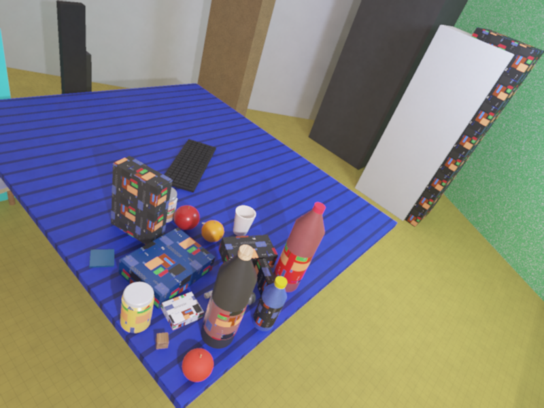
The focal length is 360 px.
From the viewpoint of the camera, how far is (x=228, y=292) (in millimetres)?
777

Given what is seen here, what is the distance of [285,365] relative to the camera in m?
1.66

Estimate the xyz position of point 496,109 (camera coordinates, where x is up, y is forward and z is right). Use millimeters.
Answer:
(602, 2318, 1436)

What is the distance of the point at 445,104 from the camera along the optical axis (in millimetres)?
2474

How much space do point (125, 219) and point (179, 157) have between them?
1.540 feet

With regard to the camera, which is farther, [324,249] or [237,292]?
[324,249]

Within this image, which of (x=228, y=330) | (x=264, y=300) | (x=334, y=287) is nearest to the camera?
(x=228, y=330)

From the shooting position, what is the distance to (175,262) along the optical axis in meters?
1.00

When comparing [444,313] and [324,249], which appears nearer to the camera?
[324,249]

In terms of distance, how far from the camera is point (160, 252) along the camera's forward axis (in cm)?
101.6

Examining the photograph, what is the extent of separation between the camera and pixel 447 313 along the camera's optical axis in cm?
223.9

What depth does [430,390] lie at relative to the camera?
1.78 m

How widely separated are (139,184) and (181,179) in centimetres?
39.0

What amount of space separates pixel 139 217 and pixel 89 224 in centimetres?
17.7

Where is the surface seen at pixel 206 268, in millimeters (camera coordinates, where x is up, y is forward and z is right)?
(-189, 1056, -191)

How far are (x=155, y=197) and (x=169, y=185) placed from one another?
0.179ft

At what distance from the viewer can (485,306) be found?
2.40m
